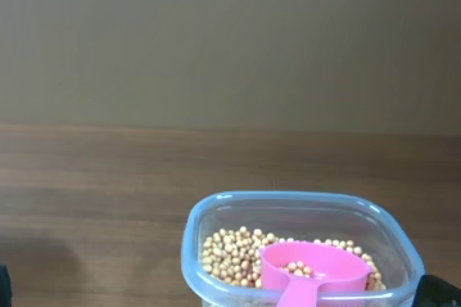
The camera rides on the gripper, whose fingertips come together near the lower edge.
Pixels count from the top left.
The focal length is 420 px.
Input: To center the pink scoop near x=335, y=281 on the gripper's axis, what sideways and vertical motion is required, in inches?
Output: right 2.9 in, then down 4.4 in
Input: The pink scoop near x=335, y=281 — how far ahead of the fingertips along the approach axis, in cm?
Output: 12.4 cm
